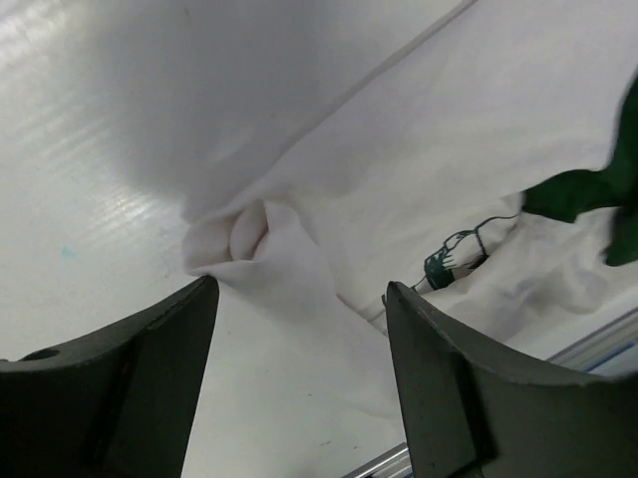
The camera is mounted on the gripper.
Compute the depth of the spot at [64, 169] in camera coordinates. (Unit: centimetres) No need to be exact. Roughly 14 cm.
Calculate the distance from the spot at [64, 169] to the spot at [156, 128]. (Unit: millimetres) Somewhere around 36 mm.
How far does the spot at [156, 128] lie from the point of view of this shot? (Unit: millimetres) I'd estimate 142 mm.
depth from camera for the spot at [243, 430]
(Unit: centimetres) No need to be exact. 29 cm, roughly.
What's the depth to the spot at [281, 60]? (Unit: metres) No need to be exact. Depth: 0.14 m.
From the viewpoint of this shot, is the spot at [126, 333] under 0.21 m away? yes
